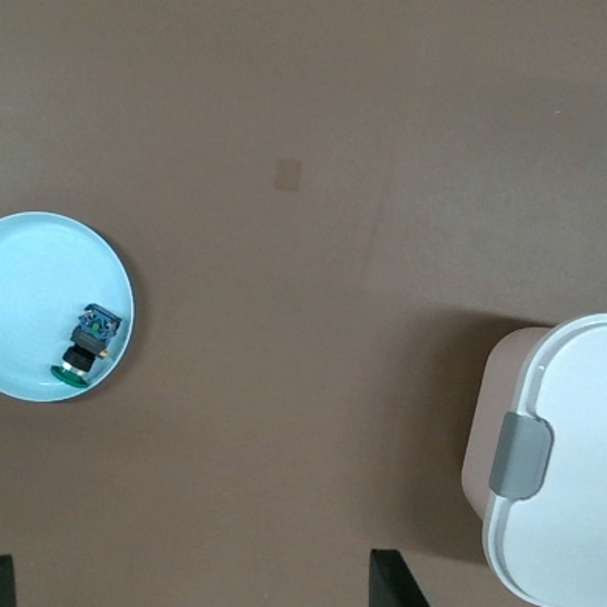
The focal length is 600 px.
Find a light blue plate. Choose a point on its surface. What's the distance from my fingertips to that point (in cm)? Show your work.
Where the fingertips would meet: pixel (196, 562), depth ≈ 16.4 cm
Light blue plate: pixel (28, 274), depth ≈ 59.4 cm
Forward = object depth − fingertip depth = 59.4 − 16.4 = 43.0 cm
Right of the fingertips ≈ -19.3 cm
Down from the fingertips ≈ -12.3 cm
Distance = √(forward² + right² + down²) = √(43.0² + (-19.3)² + (-12.3)²) = 48.7 cm
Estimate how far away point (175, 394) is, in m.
0.607
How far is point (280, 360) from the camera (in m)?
0.601
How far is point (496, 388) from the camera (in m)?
0.529
